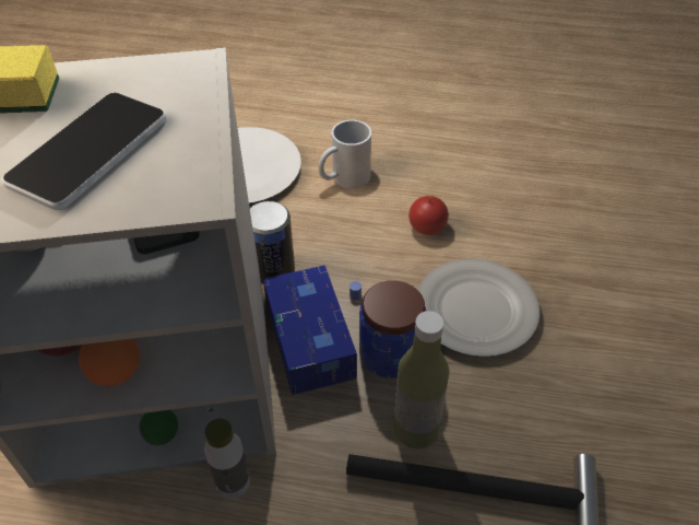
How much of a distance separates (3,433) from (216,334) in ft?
0.85

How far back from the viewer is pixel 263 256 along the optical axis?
1.08 metres

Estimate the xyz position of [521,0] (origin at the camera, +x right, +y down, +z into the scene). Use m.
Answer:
(0.393, -0.597, 1.684)

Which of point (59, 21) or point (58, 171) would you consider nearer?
point (58, 171)

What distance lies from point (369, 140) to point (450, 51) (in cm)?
44.5

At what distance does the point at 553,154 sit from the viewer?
1.33 meters

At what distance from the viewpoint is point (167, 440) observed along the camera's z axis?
3.026 feet

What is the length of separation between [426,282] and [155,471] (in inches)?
18.41

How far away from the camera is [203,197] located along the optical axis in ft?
2.10

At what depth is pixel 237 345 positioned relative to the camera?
0.88 metres

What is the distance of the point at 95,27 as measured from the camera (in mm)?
1619

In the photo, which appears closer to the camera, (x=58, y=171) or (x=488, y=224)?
(x=58, y=171)

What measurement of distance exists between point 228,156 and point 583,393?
23.78 inches

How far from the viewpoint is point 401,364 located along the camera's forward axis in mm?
859

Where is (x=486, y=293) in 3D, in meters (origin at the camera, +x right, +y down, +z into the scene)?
(0.207, 0.047, 1.112)

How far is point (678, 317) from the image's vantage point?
42.71 inches

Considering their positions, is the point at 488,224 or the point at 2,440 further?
the point at 488,224

